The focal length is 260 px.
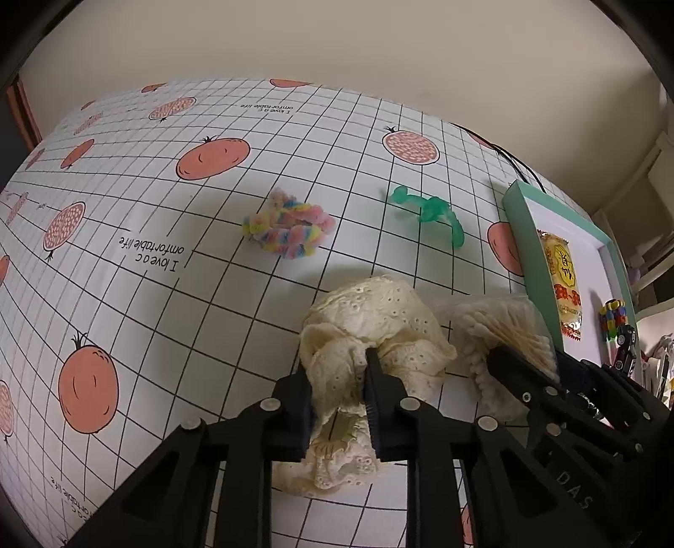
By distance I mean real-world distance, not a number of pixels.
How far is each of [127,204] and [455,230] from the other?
0.906 ft

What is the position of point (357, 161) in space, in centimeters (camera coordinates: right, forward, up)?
(1.9, 21.1, 11.6)

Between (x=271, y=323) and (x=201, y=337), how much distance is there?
0.043 metres

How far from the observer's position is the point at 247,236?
6.42 inches

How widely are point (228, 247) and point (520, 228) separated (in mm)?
246

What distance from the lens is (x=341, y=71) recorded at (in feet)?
1.010

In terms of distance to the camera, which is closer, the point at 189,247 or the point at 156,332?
the point at 156,332

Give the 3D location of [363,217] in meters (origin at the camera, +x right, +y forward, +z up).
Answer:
(0.020, 0.183, 0.053)

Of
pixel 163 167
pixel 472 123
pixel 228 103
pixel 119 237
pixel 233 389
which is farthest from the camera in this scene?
pixel 472 123

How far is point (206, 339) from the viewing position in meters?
0.132

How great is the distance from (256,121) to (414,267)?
0.223m

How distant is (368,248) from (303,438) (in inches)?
5.11

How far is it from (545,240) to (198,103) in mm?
436

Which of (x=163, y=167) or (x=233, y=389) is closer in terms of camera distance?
(x=233, y=389)

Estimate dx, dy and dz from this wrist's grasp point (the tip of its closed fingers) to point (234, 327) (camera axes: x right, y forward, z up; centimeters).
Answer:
(-5.7, 0.7, 1.4)

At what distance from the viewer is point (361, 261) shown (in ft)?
0.546

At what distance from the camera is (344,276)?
0.525 feet

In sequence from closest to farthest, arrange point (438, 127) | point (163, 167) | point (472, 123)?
1. point (163, 167)
2. point (438, 127)
3. point (472, 123)

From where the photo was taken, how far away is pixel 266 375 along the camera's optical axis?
0.129m

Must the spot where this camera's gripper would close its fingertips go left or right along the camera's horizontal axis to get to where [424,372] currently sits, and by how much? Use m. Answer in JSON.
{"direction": "right", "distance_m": 0.044}

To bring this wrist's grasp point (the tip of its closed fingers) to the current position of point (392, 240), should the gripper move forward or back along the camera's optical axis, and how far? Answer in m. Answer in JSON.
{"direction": "forward", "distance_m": 0.047}

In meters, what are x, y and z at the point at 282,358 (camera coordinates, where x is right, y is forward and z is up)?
(-0.029, 0.134, -0.036)

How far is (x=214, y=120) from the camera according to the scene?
22.3 centimetres

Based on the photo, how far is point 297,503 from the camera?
10.1 cm

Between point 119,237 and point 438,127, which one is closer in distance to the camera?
point 119,237

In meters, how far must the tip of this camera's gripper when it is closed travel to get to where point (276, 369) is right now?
0.032

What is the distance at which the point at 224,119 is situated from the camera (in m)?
0.225
